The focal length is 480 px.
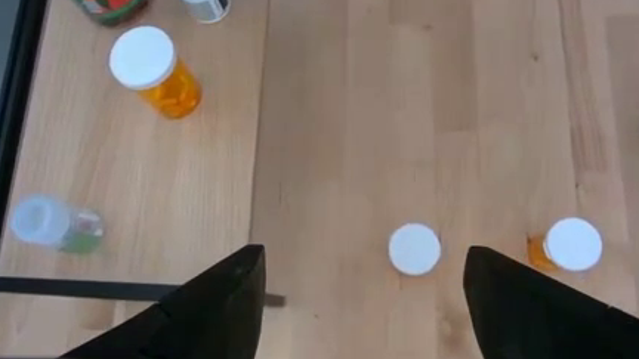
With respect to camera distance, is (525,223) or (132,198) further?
(525,223)

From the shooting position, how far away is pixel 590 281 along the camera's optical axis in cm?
46.1

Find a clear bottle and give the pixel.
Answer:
(56,223)

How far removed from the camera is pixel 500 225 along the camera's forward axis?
0.485 metres

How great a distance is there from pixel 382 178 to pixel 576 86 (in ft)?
0.784

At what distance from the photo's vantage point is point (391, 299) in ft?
1.543

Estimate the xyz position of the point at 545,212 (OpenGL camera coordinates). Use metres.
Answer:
(0.230, -0.033, -0.486)

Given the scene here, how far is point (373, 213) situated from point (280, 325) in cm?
14.8

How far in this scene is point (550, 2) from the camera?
56.3 cm

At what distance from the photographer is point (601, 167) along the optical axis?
49.6 cm

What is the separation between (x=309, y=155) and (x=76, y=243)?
10.39 inches

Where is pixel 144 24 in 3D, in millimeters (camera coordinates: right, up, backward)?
(-152, 135, -418)

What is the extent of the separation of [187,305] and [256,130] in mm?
308

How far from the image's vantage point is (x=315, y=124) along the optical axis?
538 millimetres

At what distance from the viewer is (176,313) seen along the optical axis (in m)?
0.074

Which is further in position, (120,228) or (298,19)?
(298,19)

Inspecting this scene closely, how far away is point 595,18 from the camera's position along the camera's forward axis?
55.2 centimetres
